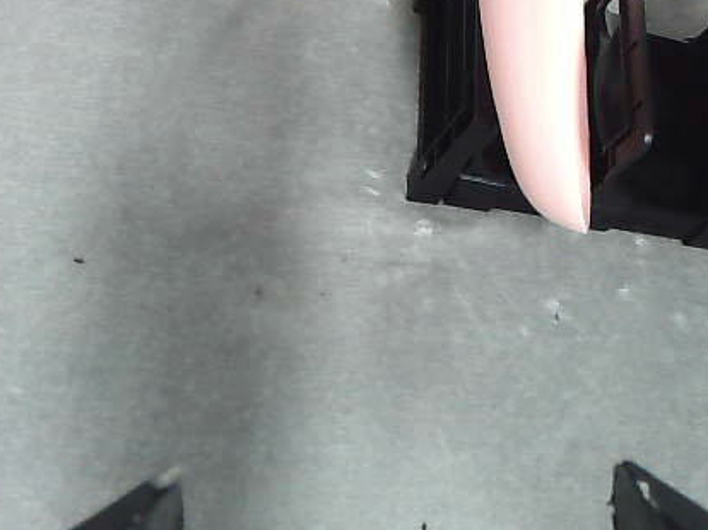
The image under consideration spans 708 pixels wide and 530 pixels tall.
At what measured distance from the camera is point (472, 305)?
36.3cm

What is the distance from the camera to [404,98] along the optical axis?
39.0cm

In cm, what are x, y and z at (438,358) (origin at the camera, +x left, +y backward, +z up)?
(-3.9, -35.0, -4.3)

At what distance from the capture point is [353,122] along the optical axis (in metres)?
0.377

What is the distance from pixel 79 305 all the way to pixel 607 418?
9.51 inches

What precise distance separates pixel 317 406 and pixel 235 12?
190 millimetres

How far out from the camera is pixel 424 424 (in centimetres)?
33.8

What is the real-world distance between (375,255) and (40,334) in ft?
0.471

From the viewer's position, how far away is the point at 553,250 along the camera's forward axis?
1.263 feet

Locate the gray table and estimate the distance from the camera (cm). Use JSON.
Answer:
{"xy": [183, 235], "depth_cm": 33.7}

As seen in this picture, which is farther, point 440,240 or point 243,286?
point 440,240

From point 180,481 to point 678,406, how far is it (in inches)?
9.40

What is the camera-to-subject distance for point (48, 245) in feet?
1.053

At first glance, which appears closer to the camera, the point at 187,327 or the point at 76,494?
the point at 76,494

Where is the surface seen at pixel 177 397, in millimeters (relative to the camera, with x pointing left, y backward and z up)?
(71, -315, -53)

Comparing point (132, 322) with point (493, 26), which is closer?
point (493, 26)

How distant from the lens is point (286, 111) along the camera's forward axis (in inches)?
14.53

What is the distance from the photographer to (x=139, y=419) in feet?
1.012
